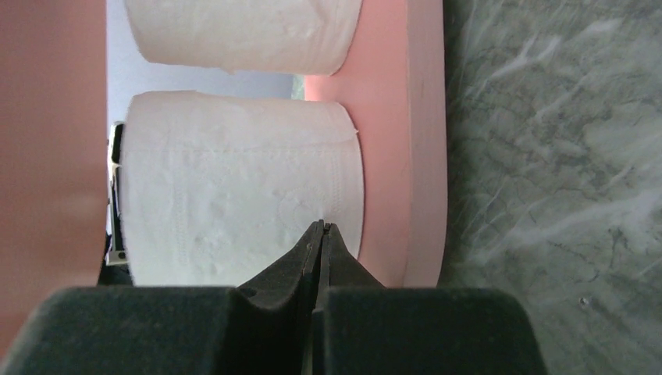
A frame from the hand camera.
Checking: how far is the spot at (350, 42) from the spot at (466, 93)? -> Measured in 3D, the distance from the spot at (350, 42) to the spot at (466, 93) is 7.0 centimetres.
Checking: how far is the spot at (638, 126) from the spot at (202, 129)? -> Measured in 3D, the distance from the spot at (638, 126) to the spot at (202, 129) is 14.3 centimetres.
Checking: how far is the spot at (100, 148) from the spot at (90, 160)? -> Measured in 3D, the distance from the spot at (100, 148) to the spot at (90, 160) is 1.8 centimetres.
Say the depth of the spot at (202, 129). -> The spot at (202, 129) sits 14.4 centimetres from the camera.
Please report the distance between the lens and the spot at (375, 107). -> The picture puts the spot at (375, 107) at a depth of 14.9 centimetres.
Determine whether the spot at (100, 148) is positioned at a distance of less than 10 centimetres from the camera. Answer yes or no. -> no
